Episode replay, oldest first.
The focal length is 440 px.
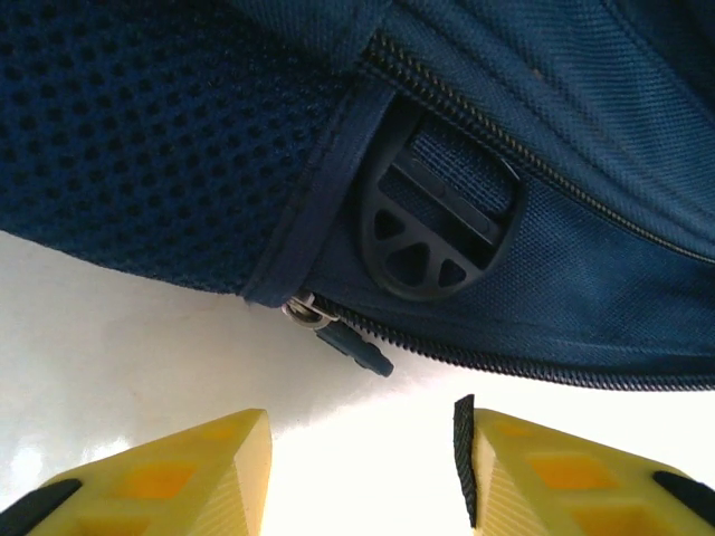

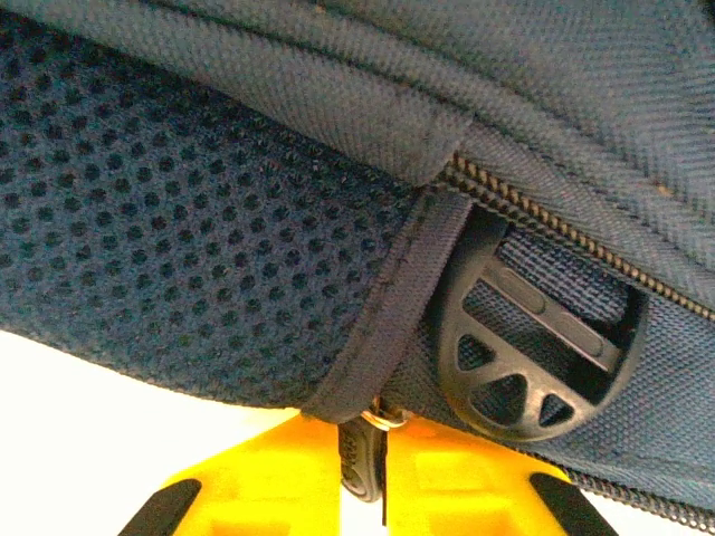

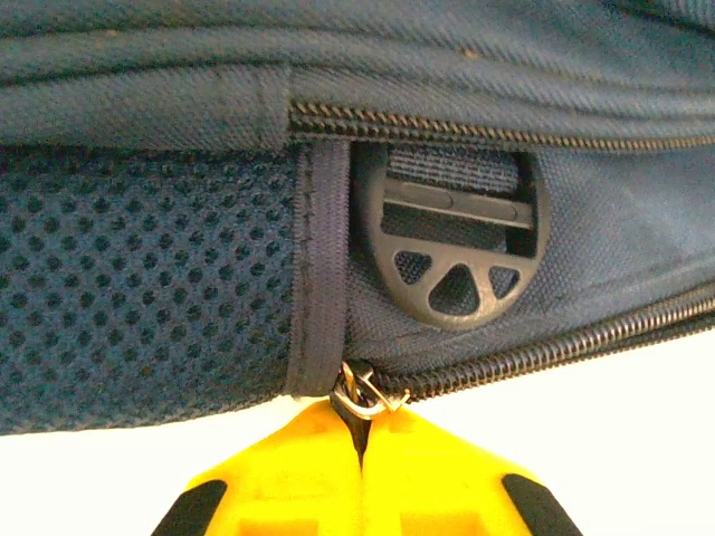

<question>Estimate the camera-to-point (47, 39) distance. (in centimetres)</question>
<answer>6.7 cm</answer>
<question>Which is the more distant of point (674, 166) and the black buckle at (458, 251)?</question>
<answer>Point (674, 166)</answer>
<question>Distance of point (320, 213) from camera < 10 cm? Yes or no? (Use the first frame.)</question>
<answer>Yes</answer>
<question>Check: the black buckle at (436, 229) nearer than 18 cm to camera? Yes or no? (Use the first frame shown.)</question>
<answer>Yes</answer>
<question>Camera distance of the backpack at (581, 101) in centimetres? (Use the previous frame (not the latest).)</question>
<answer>5.5 cm</answer>
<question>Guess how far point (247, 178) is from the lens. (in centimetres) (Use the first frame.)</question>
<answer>7.2 cm</answer>
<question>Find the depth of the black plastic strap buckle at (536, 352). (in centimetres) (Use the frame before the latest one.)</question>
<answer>6.7 cm</answer>
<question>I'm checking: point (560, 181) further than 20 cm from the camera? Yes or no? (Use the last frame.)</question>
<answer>No</answer>
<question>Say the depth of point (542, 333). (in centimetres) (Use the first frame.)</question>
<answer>9.4 cm</answer>
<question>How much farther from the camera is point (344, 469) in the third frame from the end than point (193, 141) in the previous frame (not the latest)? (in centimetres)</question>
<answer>5.3 cm</answer>
